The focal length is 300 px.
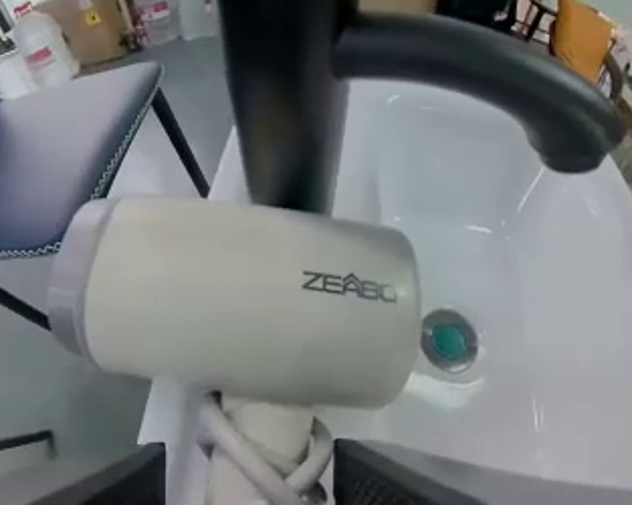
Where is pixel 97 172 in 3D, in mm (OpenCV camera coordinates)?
(-247, -101, 297)

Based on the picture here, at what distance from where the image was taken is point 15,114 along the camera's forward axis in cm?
38.3

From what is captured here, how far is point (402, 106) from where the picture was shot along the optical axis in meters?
0.299

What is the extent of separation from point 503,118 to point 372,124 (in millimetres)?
160

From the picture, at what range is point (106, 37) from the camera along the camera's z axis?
1.350 meters

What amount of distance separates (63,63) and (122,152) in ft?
6.094

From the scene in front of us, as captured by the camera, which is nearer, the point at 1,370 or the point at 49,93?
the point at 49,93

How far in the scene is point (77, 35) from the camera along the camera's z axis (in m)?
1.288

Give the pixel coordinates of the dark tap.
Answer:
(287, 7)

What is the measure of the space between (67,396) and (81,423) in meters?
0.084

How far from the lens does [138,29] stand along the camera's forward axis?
1.460 metres

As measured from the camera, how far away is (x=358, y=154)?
0.258 metres

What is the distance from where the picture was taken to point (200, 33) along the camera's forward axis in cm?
157.2

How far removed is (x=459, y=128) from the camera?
29.0 centimetres

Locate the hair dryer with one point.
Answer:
[237,299]

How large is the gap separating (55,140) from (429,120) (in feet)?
1.558

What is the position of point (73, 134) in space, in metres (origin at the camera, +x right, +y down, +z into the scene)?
(-0.328, -0.179, 0.338)
